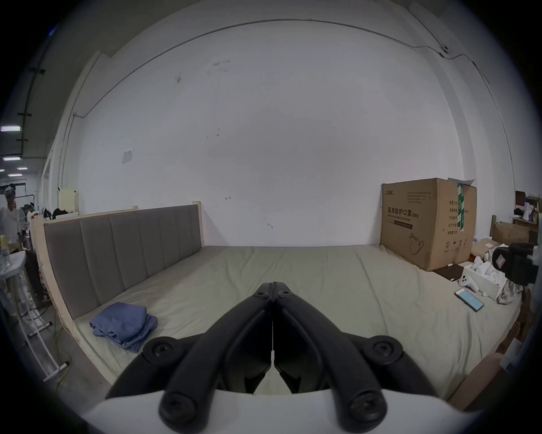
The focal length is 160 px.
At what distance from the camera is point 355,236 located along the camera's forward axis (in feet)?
3.89

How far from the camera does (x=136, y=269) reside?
1.911 ft

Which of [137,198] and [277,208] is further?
[137,198]

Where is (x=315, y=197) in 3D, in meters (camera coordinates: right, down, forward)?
(0.340, -0.153, 1.192)

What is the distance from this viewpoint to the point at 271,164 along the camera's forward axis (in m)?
1.20

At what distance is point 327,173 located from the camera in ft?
3.81

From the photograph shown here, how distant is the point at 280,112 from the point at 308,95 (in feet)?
0.99

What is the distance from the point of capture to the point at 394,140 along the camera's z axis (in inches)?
40.83

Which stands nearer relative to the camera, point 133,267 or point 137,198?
point 133,267

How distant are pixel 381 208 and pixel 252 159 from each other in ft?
3.72

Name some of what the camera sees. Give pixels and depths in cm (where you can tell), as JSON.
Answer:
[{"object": "folded blue shirt", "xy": [122, 325]}, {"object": "person", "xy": [11, 216]}, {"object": "grey headboard", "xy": [122, 249]}, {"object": "green bed", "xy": [294, 282], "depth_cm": 67.8}]

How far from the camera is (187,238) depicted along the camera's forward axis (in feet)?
3.48

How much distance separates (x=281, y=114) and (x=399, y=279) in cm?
137.2

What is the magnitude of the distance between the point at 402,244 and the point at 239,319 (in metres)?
1.20

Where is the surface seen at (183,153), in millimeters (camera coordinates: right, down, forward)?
(-805, -585, 1260)

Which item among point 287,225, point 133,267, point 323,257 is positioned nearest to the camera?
point 133,267

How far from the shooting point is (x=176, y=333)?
33.9cm

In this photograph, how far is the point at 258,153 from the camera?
120.1cm
